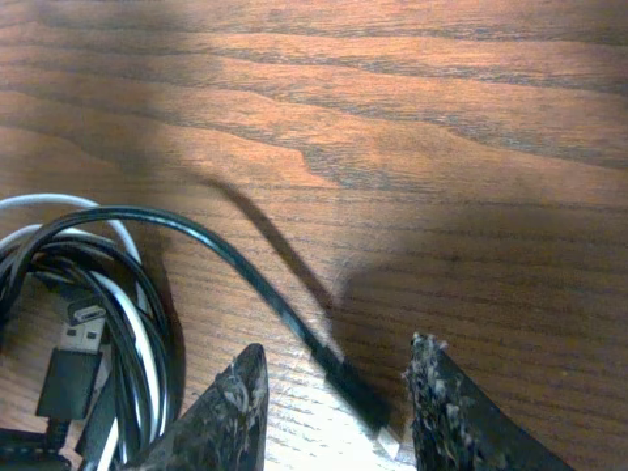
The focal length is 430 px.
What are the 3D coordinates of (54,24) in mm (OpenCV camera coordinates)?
(-117, -96, 194)

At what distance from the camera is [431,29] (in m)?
0.121

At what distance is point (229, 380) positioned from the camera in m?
0.077

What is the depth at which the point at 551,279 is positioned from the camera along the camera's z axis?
10.1 centimetres

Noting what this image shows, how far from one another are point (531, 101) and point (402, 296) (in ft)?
0.202

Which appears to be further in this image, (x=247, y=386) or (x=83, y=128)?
(x=83, y=128)

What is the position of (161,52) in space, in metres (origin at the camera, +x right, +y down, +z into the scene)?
(-0.058, -0.070, 0.164)

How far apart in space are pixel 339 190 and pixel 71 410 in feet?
0.363

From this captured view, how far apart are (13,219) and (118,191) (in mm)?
62

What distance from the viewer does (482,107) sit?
11.3cm

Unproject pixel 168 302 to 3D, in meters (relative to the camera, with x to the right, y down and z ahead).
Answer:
(-0.050, 0.023, 0.148)

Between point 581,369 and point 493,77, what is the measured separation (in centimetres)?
7.7

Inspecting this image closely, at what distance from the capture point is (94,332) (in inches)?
5.69

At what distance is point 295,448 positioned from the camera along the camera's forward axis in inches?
4.83

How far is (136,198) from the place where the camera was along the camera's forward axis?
0.160 m

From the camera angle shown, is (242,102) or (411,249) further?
(242,102)

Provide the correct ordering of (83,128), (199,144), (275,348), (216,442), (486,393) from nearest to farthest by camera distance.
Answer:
(216,442)
(486,393)
(275,348)
(199,144)
(83,128)

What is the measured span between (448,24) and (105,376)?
0.153 metres

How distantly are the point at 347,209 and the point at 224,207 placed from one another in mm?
44

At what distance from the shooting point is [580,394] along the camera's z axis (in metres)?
0.096

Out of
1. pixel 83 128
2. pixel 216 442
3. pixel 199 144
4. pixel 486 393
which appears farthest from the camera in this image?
pixel 83 128

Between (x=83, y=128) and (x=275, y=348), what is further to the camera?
(x=83, y=128)

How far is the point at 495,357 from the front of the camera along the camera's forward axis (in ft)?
0.342
